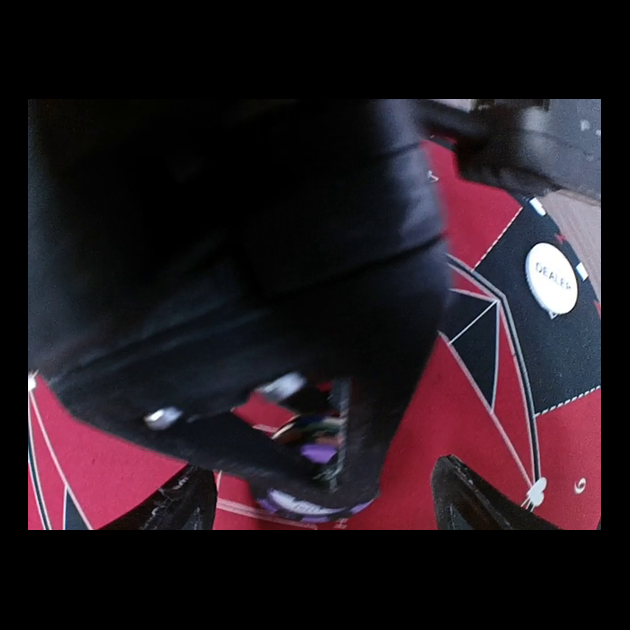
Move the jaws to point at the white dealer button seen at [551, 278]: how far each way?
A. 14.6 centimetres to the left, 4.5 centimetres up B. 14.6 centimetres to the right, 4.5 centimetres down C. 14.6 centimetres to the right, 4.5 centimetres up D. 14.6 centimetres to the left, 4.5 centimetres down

C.

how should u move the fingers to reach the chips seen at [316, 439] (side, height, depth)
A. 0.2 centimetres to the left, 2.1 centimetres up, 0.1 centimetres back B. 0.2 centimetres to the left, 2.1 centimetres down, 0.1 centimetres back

A.

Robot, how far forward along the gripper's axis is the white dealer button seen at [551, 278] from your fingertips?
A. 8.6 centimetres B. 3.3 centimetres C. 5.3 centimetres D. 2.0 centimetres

A.

